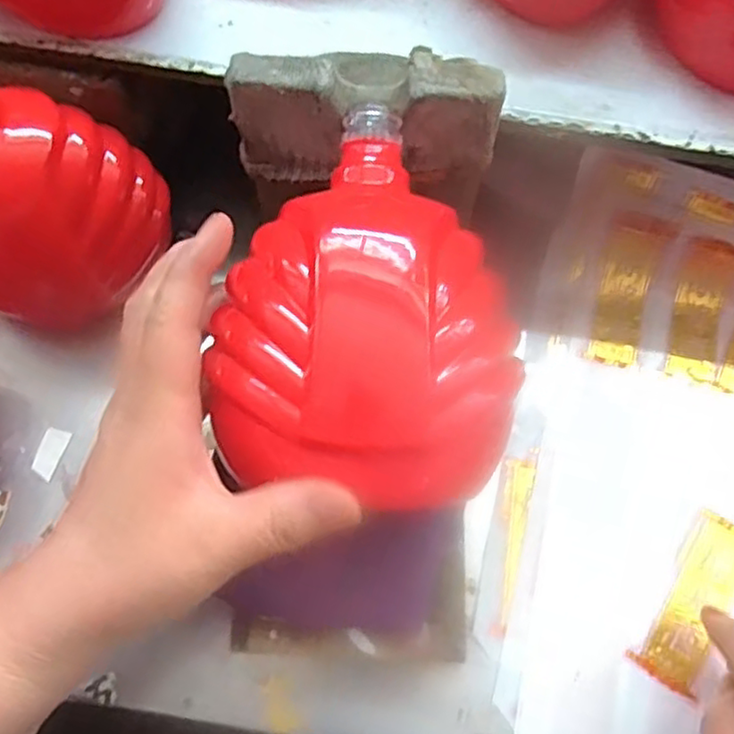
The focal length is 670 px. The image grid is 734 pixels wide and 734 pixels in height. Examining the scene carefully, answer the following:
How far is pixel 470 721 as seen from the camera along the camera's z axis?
1.099 feet

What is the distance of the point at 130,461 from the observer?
0.237 m

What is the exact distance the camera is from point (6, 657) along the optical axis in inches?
9.06

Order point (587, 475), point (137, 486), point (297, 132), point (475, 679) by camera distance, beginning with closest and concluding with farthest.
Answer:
1. point (137, 486)
2. point (297, 132)
3. point (475, 679)
4. point (587, 475)

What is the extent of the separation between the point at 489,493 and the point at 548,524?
0.035 meters

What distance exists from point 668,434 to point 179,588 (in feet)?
0.950

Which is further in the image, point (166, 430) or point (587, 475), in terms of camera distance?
point (587, 475)

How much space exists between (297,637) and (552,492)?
158 mm

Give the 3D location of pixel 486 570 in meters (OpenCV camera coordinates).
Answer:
(0.064, 0.109, 0.358)

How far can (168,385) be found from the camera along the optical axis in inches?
9.41

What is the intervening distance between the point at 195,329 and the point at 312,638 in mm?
162

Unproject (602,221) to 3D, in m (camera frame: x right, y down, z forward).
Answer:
(0.144, -0.089, 0.409)

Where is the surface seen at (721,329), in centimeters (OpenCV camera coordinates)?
(21.8, -2.3, 41.1)

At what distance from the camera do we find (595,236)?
1.356ft

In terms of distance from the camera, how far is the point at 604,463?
0.381m

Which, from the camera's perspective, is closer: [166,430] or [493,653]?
[166,430]

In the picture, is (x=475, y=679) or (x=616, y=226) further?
(x=616, y=226)

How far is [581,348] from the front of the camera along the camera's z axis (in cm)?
40.3

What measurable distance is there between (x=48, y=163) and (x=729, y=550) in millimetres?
400

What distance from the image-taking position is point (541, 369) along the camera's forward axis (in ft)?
1.309

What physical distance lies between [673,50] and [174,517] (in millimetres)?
312

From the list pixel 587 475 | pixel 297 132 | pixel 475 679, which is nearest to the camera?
pixel 297 132

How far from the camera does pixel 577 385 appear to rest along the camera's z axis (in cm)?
39.6
